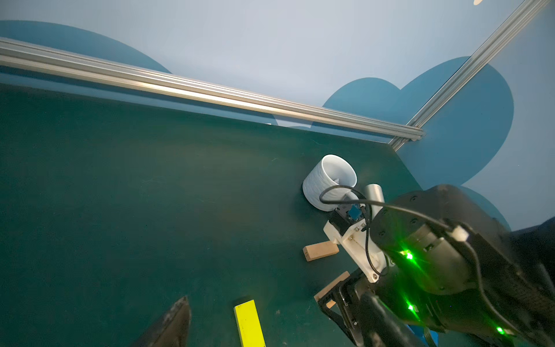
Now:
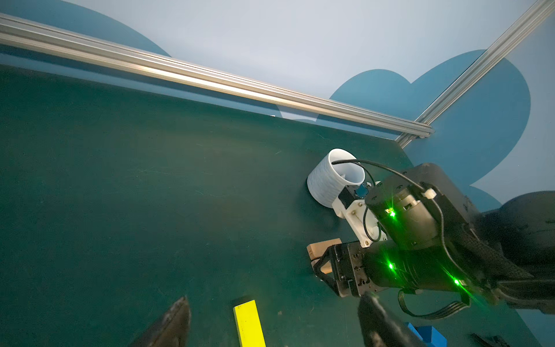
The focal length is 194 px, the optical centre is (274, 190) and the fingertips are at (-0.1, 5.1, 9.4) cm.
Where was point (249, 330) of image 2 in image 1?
[249, 328]
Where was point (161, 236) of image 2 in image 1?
[162, 241]
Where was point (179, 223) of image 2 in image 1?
[179, 229]
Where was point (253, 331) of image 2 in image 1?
[252, 329]
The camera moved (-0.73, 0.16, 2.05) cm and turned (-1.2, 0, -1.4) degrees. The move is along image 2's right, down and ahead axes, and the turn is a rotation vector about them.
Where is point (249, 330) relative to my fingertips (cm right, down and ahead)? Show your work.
In image 1: (249, 328)
Lens distortion: small
Corrected for the turn = (249, 328) rotated by (1.2, 0, 1.4) degrees = (246, 321)
Disparity in y = 321 - 330 = -9 px, too small to triangulate
Depth ≈ 25.3 cm
Right of the camera ≈ -3.2 cm
Down from the camera ≈ 16.9 cm
From the fingertips = (right, down, depth) - fingertips = (-3.2, 16.9, 25.3) - (-0.1, 5.1, 9.4) = (-3.1, 11.8, 15.9) cm
Between the fingers? no
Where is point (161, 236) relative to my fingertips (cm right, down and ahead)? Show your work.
In image 1: (162, 241)
Lens distortion: small
Corrected for the turn = (162, 241) rotated by (1.2, 0, 1.4) degrees = (161, 234)
Disparity in y = 234 - 236 = -2 px, too small to triangulate
Depth ≈ 28.8 cm
Right of the camera ≈ -16.7 cm
Down from the camera ≈ 6.3 cm
From the fingertips = (right, down, depth) - fingertips = (-16.7, 6.3, 28.8) - (-0.1, 5.1, 9.4) = (-16.6, 1.2, 19.4) cm
Between the fingers? no
